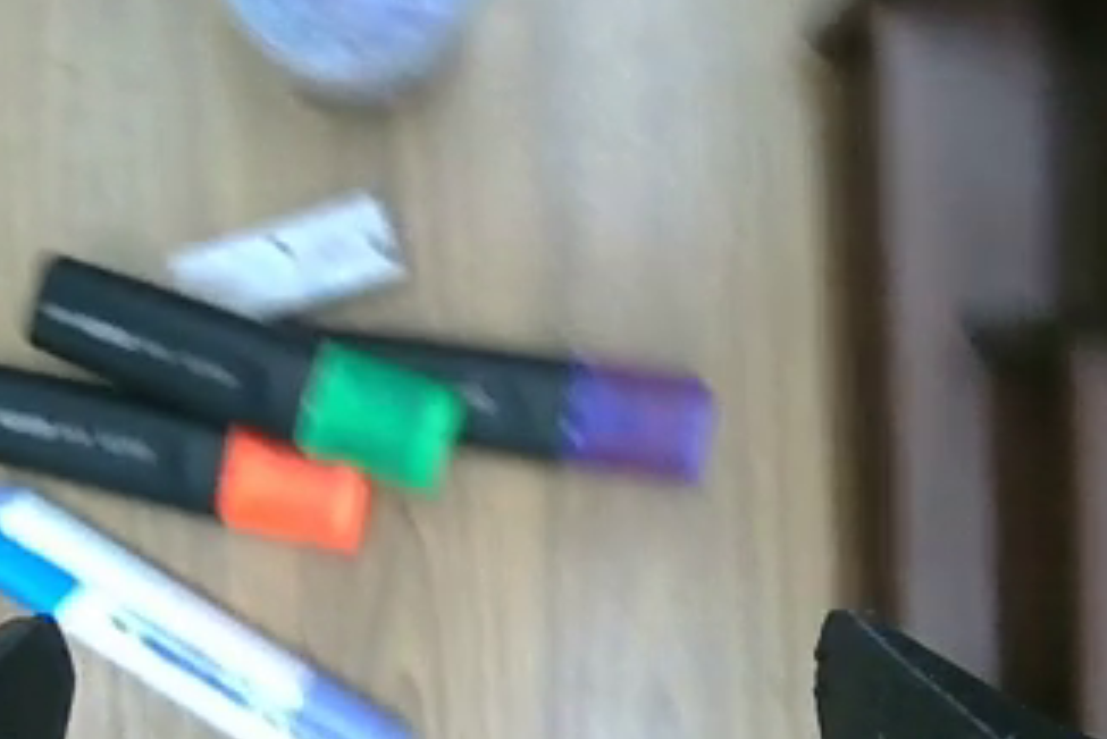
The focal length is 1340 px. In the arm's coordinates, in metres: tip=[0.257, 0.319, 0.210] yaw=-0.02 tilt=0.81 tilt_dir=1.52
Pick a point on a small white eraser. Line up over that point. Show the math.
Small white eraser: at (332, 253)
Going straight down, the gripper lands at: (439, 498)
Error right in the picture ≈ -0.025 m
Error up in the picture ≈ 0.062 m
Picture right, in the arm's axes = (cos(yaw), sin(yaw)) = (cos(-0.02), sin(-0.02)) = (1.000, -0.020)
Picture up, in the arm's axes = (-sin(yaw), cos(yaw)) = (0.020, 1.000)
Move = error right × picture right + error up × picture up = -0.025 × (1.000, -0.020) + 0.062 × (0.020, 1.000) = (-0.024, 0.062) m
Goal = tip + move = (0.257, 0.319) + (-0.024, 0.062) = (0.233, 0.381) m
Distance to move = √((-0.024)² + 0.062²) = 0.066 m
Already lined up (within 0.02 m)? 0.066 ≥ 0.02, so no
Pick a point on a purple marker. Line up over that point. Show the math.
Purple marker: at (567, 410)
Going straight down, the gripper lands at: (439, 498)
Error right in the picture ≈ 0.031 m
Error up in the picture ≈ 0.023 m
Picture right, in the arm's axes = (cos(yaw), sin(yaw)) = (cos(-0.02), sin(-0.02)) = (1.000, -0.020)
Picture up, in the arm's axes = (-sin(yaw), cos(yaw)) = (0.020, 1.000)
Move = error right × picture right + error up × picture up = 0.031 × (1.000, -0.020) + 0.023 × (0.020, 1.000) = (0.031, 0.022) m
Goal = tip + move = (0.257, 0.319) + (0.031, 0.022) = (0.288, 0.341) m
Distance to move = √(0.031² + 0.022²) = 0.038 m
Already lined up (within 0.02 m)? 0.038 ≥ 0.02, so no
